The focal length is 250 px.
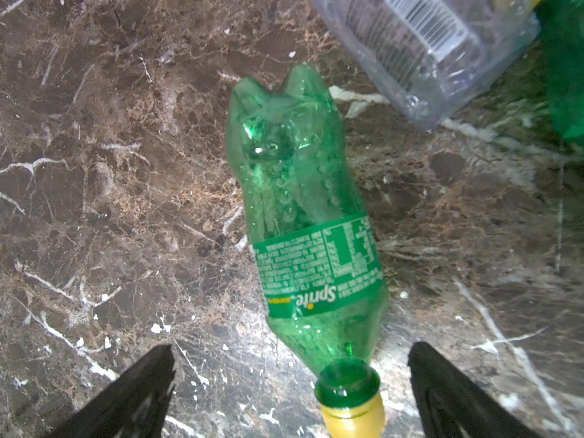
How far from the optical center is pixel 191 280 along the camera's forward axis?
191mm

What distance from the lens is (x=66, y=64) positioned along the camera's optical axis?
0.760 feet

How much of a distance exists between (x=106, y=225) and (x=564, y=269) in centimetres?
31.5

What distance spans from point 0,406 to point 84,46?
0.392m

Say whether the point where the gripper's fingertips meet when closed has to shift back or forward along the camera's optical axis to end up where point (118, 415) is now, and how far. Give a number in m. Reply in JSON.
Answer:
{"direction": "back", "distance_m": 0.026}

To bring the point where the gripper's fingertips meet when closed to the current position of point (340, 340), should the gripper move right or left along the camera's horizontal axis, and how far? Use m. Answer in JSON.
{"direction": "right", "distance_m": 0.021}

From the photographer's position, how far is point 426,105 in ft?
0.321

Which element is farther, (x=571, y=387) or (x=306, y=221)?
(x=571, y=387)

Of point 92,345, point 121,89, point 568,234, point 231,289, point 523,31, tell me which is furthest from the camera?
point 92,345

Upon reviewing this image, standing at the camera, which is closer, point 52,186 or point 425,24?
point 425,24

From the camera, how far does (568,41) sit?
89mm

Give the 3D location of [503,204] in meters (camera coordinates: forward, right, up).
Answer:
(0.125, 0.107, 0.007)

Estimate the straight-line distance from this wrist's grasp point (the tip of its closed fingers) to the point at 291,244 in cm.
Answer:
4.0

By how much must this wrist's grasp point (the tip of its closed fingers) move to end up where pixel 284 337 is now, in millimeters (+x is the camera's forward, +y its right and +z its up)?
(8, -2, 4)

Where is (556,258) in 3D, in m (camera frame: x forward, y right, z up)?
(0.119, 0.127, -0.018)

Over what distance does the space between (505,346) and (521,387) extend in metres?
0.020

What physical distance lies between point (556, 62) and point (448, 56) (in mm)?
47

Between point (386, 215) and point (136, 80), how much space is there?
0.728 ft

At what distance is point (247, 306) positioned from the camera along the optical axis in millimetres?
175

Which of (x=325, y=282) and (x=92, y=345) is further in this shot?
(x=92, y=345)

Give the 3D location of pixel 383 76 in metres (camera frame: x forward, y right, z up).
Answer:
(0.109, 0.041, 0.059)

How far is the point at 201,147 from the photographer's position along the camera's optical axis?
0.604 feet

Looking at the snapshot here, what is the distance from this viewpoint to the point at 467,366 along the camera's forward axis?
132 mm

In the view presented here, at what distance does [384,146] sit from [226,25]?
139mm

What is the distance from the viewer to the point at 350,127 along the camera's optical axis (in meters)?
0.148

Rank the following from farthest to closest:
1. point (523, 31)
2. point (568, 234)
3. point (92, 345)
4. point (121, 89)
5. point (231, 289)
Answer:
point (92, 345)
point (121, 89)
point (231, 289)
point (568, 234)
point (523, 31)

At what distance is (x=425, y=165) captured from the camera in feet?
0.445
